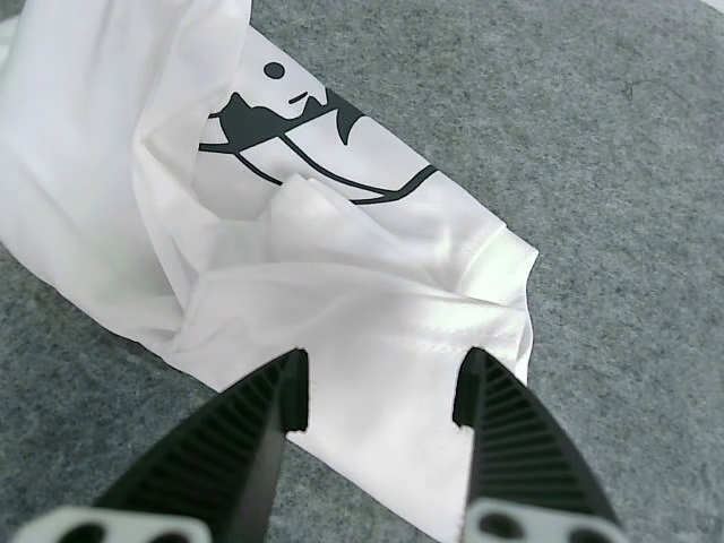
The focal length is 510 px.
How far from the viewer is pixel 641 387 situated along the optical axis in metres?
0.213

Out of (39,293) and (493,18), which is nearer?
(39,293)

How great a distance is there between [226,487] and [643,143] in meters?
0.255

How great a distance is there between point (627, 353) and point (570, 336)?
0.083 ft

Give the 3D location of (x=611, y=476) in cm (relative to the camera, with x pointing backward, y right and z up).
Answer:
(-19.9, 9.4, -8.0)

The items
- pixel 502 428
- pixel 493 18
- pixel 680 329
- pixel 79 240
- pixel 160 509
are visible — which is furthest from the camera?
pixel 493 18

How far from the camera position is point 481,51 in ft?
0.863

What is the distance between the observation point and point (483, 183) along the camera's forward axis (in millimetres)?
236

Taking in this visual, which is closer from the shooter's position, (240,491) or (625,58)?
(240,491)

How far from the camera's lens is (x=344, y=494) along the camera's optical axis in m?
0.184

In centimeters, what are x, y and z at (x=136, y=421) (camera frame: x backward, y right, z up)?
(-18.4, -8.4, -5.4)

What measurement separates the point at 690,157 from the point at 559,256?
0.095 meters

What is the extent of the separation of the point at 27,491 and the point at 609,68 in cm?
31.8

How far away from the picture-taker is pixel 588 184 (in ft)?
0.798

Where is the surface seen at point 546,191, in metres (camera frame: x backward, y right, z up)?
(-0.239, 0.083, 0.037)

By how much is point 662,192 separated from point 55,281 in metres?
0.266

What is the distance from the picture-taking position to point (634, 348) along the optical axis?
21.8 cm

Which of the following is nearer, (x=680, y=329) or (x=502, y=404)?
(x=502, y=404)

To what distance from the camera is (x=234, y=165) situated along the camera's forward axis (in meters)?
0.199

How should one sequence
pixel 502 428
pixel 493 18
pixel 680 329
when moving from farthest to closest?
pixel 493 18 → pixel 680 329 → pixel 502 428

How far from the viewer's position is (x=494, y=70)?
0.853 feet

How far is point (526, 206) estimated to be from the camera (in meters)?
0.235

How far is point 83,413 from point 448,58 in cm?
22.6
